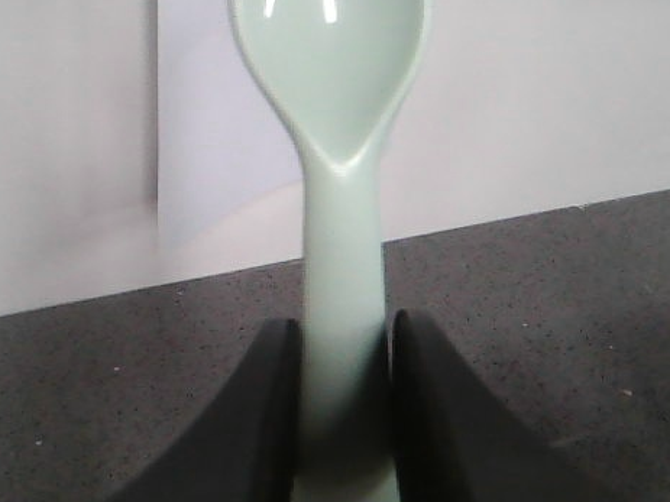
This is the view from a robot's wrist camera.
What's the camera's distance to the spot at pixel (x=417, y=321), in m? It's roughly 0.106 m from the lens.
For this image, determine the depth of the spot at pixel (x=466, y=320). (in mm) 605 mm, roughly.
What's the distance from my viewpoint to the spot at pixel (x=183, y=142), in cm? Roughly 44.2 cm from the viewpoint.
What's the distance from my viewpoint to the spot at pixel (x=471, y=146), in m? Maybe 0.595 m.
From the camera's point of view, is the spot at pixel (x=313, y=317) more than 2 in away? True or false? true
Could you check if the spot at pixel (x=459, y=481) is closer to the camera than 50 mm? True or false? false
